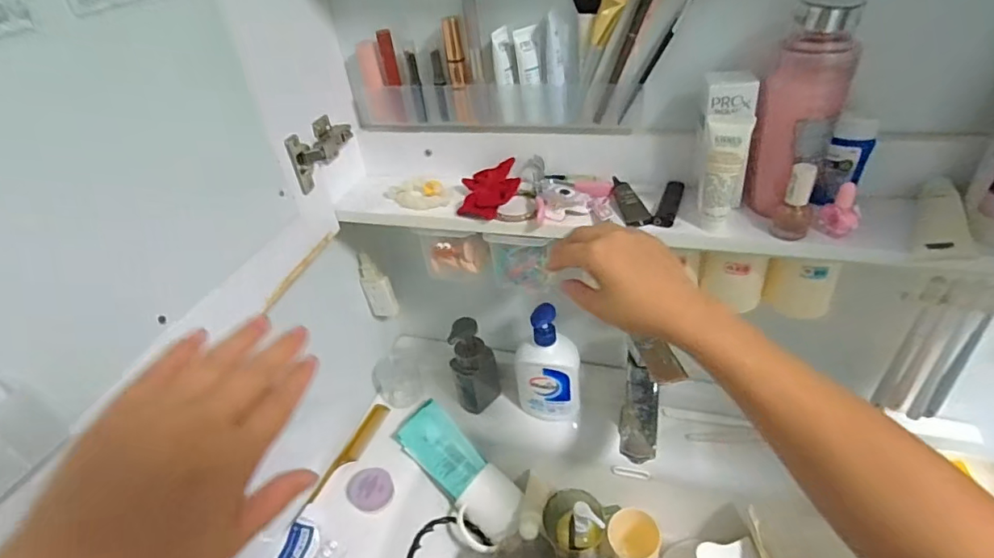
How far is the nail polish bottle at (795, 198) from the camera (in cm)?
45.4
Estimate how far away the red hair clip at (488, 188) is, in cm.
56.7
